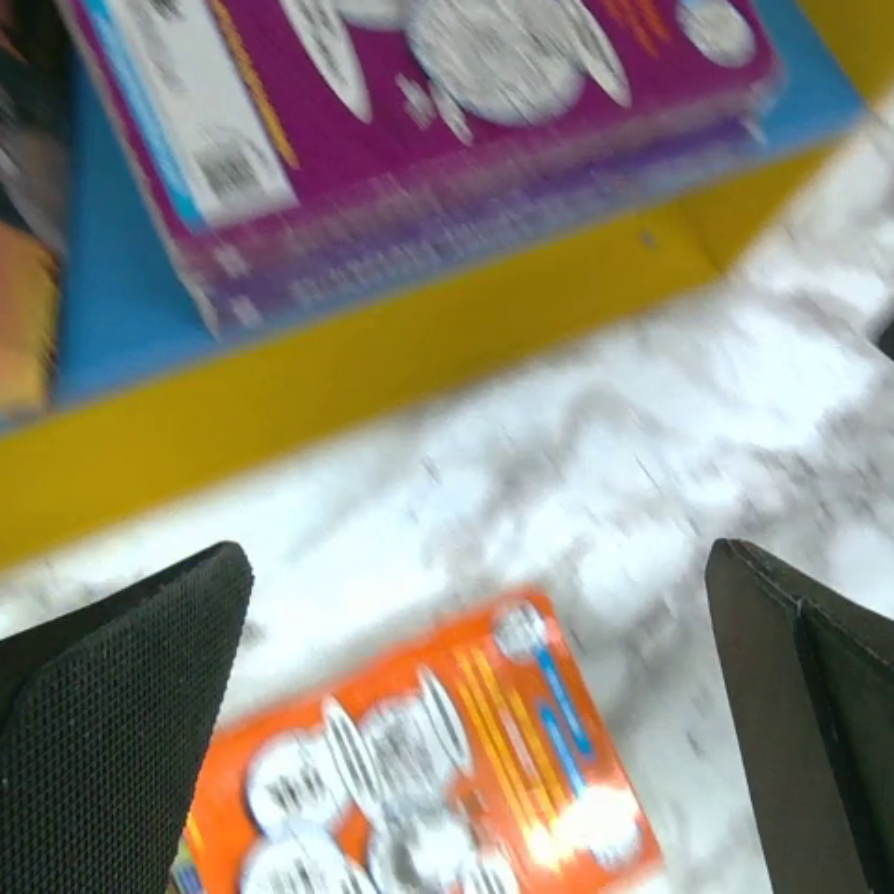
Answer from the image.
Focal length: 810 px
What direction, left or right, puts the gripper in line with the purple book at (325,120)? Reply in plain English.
Relative to my fingers, the purple book at (325,120) is on my left.
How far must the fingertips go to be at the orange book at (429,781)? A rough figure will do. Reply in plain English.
The gap from the gripper tips to the orange book at (429,781) is around 204 mm.
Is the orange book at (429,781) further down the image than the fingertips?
Yes.
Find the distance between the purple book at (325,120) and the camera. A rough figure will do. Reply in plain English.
The estimated depth of the purple book at (325,120) from the camera is 212 mm.
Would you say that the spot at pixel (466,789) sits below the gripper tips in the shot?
Yes.
